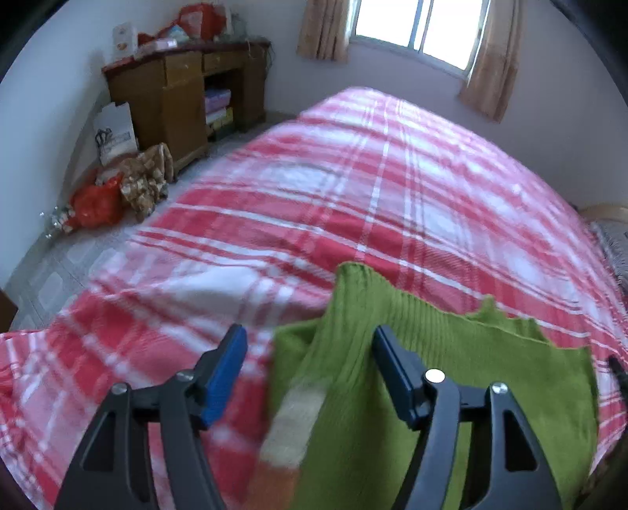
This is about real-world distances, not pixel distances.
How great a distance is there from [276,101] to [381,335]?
2.15 m

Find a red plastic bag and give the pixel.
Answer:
(96, 204)

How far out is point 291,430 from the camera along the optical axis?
0.296ft

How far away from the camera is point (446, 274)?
0.20 metres

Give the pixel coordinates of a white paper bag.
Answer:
(116, 131)

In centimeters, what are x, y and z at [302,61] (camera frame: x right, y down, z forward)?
(-3.7, -160.8, 135.7)

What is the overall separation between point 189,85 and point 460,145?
50.76 inches

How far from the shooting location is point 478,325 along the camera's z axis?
15.2 centimetres

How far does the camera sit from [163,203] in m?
1.02

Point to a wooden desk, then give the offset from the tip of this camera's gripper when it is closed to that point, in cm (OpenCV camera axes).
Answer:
[176,98], offset (-66.9, -90.7, 74.0)

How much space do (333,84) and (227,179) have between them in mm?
1803

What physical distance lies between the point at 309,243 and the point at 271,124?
2.02 meters

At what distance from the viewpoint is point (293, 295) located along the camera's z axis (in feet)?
0.49

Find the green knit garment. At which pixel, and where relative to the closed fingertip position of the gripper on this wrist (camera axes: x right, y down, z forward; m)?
(439,340), offset (0.088, 0.013, 0.006)

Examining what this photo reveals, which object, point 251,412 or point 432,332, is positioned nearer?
point 251,412

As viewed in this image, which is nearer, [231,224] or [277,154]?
[231,224]

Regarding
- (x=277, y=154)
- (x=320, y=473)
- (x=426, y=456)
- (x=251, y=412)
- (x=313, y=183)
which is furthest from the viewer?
(x=277, y=154)

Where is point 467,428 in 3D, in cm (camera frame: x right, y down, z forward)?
(9.9, 9.9, 9.8)

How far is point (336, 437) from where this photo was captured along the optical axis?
8.9 cm

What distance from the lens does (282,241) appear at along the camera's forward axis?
0.607 ft

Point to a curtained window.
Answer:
[424,28]

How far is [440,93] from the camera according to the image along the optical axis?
4.049 ft
